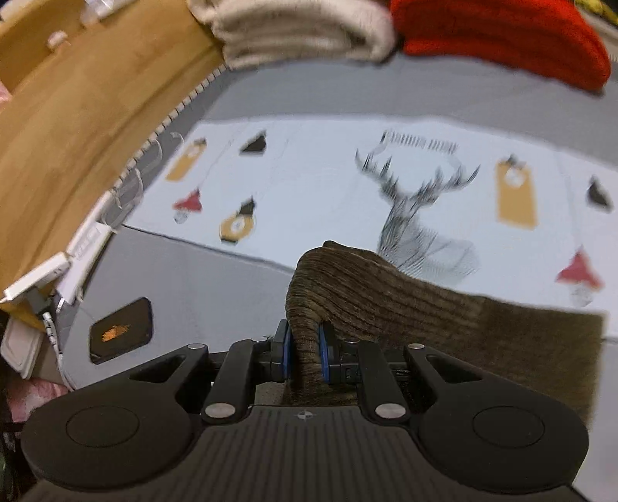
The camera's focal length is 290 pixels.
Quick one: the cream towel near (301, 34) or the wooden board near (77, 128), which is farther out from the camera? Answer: cream towel
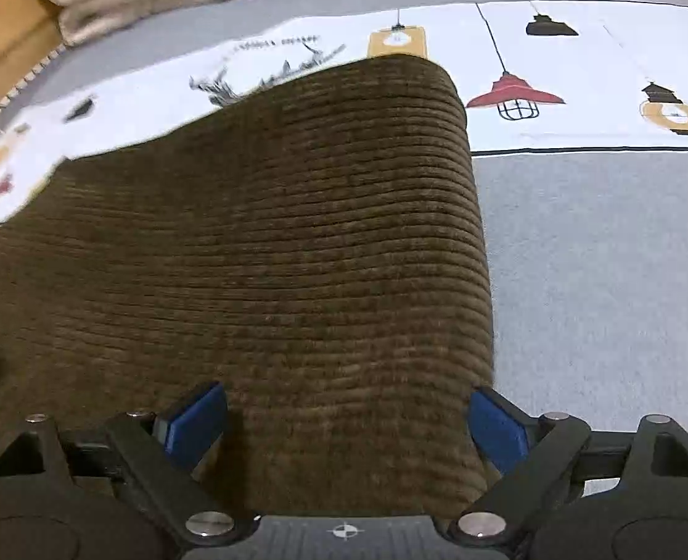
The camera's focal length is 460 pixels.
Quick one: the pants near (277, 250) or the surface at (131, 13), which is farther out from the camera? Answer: surface at (131, 13)
